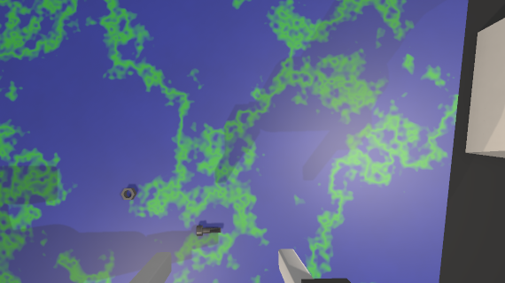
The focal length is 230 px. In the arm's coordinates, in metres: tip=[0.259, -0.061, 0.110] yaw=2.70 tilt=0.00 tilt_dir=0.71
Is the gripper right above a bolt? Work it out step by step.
Bolt: pixel (205, 230)
Going straight down, the gripper lands at: (229, 225)
Gap right in the image: about -0.024 m
Gap up in the image: about -0.003 m
Image right, in the arm's axes = (cos(yaw), sin(yaw)) = (cos(2.70), sin(2.70)) = (-0.904, 0.427)
Image up, in the arm's axes = (-sin(yaw), cos(yaw)) = (-0.427, -0.904)
Move = gap right * image right + gap up * image up = -0.024 * (-0.904, 0.427) + (-0.003) * (-0.427, -0.904) = (0.023, -0.008) m
New position = tip + move = (0.259, -0.061) + (0.023, -0.008) = (0.282, -0.069) m
Length of the move = sqrt(0.023^2 + (-0.008)^2) = 0.024 m
Lined up (within 0.02 m)? 0.024 >= 0.02, so no
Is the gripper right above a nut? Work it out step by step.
Nut: pixel (125, 194)
Going straight down, the gripper lands at: (229, 225)
Gap right in the image: about -0.115 m
Gap up in the image: about 0.039 m
Image right, in the arm's axes = (cos(yaw), sin(yaw)) = (cos(2.70), sin(2.70)) = (-0.904, 0.427)
Image up, in the arm's axes = (-sin(yaw), cos(yaw)) = (-0.427, -0.904)
Move = gap right * image right + gap up * image up = -0.115 * (-0.904, 0.427) + 0.039 * (-0.427, -0.904) = (0.087, -0.084) m
New position = tip + move = (0.259, -0.061) + (0.087, -0.084) = (0.346, -0.145) m
Length of the move = sqrt(0.087^2 + (-0.084)^2) = 0.121 m
Lined up (within 0.02 m)? 0.121 >= 0.02, so no
